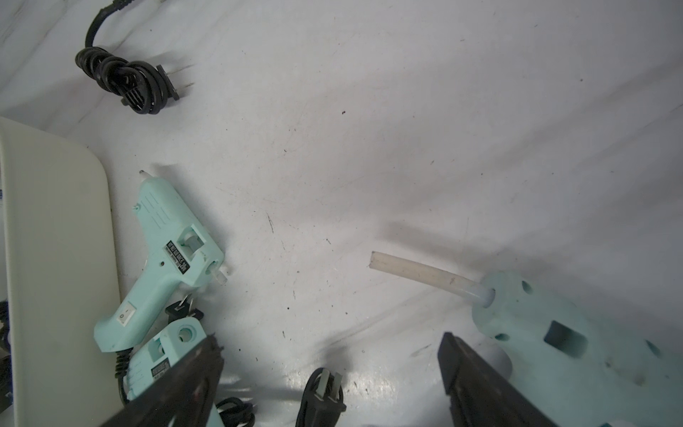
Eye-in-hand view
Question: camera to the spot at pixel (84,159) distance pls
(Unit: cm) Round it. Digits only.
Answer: 22

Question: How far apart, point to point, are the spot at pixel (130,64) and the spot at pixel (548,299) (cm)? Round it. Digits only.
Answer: 35

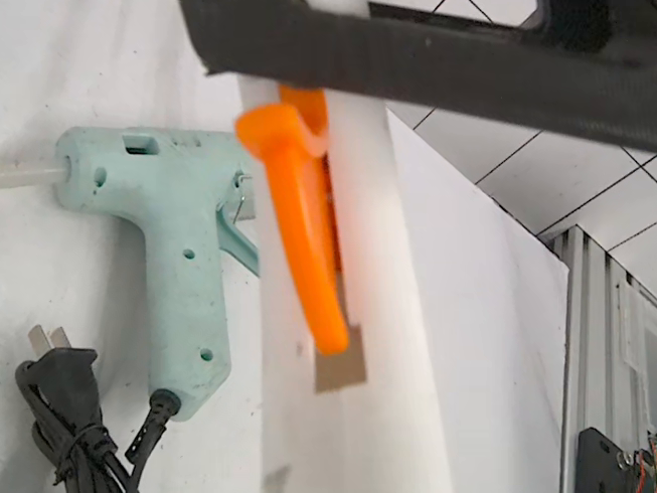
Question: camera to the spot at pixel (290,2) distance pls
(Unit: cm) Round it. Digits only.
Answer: 8

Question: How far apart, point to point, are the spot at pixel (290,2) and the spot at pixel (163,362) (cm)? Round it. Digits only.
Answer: 24

